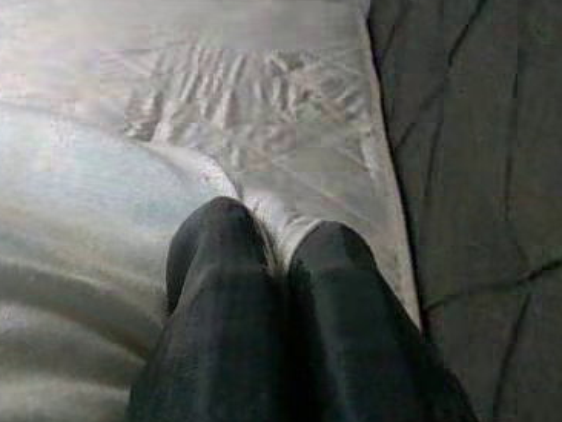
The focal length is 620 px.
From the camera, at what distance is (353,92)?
95.4cm

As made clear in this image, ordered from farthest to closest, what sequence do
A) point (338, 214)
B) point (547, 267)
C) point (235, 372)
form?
point (338, 214)
point (547, 267)
point (235, 372)

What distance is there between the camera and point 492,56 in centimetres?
49.3

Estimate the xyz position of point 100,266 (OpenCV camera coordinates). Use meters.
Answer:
(-0.029, 0.009, 0.097)

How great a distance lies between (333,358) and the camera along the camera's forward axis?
0.065 metres

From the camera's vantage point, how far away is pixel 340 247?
88 millimetres

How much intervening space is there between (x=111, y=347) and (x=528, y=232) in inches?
14.20

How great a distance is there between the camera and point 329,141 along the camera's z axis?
0.849 metres

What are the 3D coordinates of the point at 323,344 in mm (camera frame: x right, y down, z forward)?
(4, 14, 67)

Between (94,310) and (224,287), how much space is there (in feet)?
0.080

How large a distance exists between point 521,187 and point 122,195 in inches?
13.73

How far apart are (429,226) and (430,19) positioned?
0.794 feet

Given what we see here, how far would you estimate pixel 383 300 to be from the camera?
0.240ft

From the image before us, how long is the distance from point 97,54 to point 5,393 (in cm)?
100.6

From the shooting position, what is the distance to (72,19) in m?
1.095

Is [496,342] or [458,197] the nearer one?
[496,342]

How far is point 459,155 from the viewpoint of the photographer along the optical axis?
545 mm

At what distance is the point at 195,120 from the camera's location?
2.836 feet

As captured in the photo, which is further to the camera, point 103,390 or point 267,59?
point 267,59

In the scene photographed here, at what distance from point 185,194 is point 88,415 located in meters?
0.060

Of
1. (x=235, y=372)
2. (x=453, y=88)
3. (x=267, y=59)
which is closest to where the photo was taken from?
(x=235, y=372)

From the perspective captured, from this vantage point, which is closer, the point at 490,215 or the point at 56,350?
the point at 56,350

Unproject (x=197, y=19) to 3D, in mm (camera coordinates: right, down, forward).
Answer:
(-153, -351, 1129)
